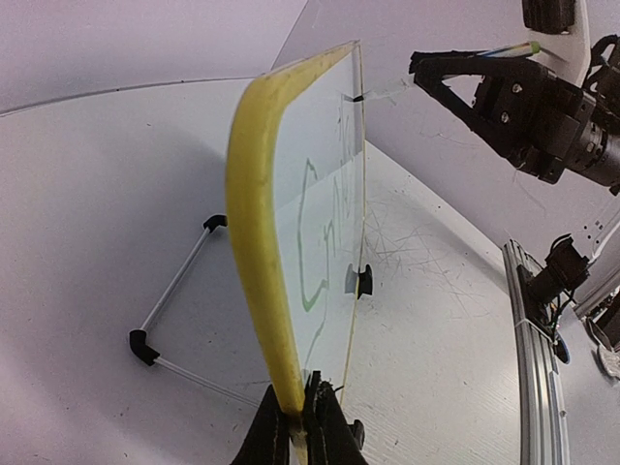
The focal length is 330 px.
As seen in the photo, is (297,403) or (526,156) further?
(526,156)

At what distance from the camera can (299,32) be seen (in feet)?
2.41

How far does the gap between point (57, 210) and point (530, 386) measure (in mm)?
591

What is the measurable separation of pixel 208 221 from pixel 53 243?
14.5 centimetres

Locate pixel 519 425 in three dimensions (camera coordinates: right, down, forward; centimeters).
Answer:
(26.7, 24.4, 29.1)

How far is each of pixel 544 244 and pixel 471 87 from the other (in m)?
0.43

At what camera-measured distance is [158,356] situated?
194 millimetres

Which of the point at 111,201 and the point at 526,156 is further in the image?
the point at 111,201

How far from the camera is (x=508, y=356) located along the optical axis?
1.265 ft

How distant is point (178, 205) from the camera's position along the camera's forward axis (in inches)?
12.16

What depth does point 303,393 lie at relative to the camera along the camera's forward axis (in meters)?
0.07

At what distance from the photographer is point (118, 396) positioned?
6.42 inches

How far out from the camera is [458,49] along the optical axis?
60.3 cm

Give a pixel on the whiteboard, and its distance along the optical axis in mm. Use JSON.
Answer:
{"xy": [254, 242], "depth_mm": 52}

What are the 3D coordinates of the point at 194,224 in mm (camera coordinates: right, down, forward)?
(-102, -2, 302)

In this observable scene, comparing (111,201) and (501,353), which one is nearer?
(111,201)

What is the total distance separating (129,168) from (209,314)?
185mm

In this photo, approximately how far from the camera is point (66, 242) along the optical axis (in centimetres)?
21.7
